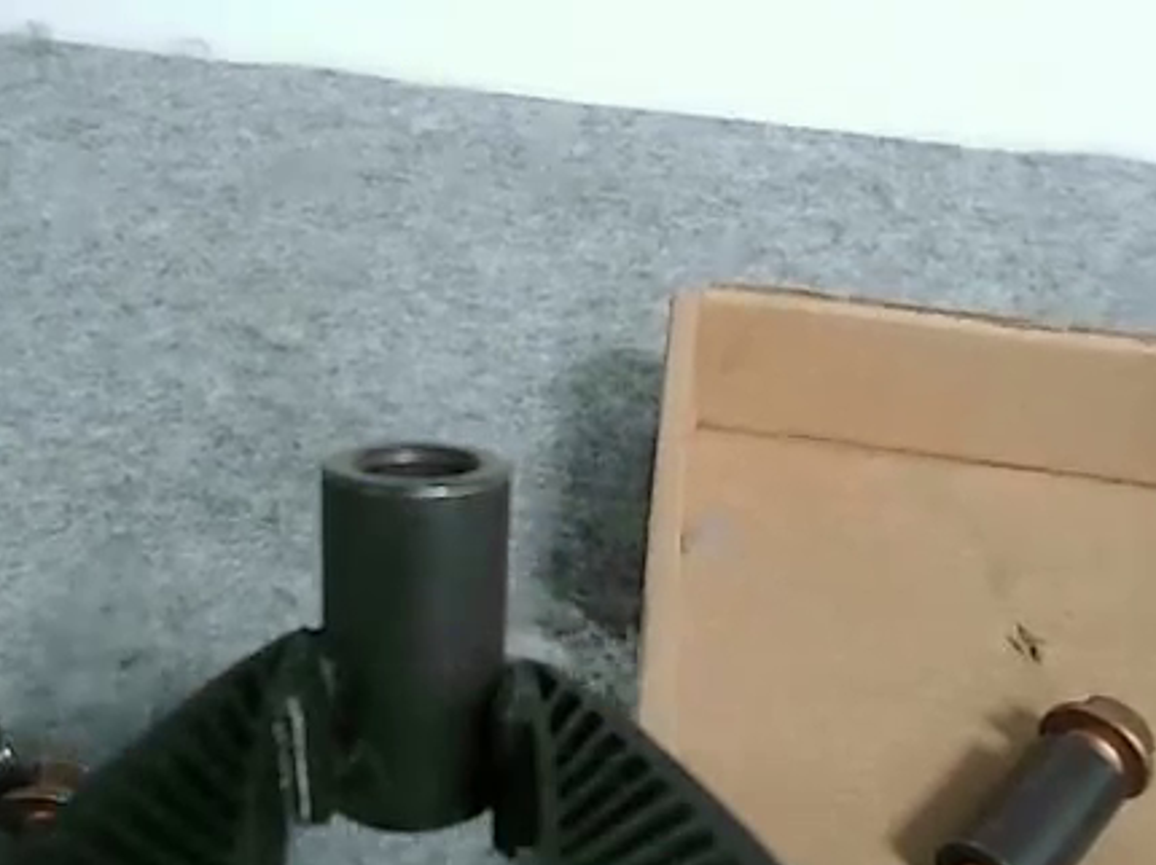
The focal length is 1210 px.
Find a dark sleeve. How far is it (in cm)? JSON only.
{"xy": [412, 595], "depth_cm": 11.9}
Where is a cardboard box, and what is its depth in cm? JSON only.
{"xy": [928, 380], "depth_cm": 29.0}
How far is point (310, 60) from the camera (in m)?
0.457
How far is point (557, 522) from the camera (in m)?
0.284
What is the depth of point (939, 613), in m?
0.267
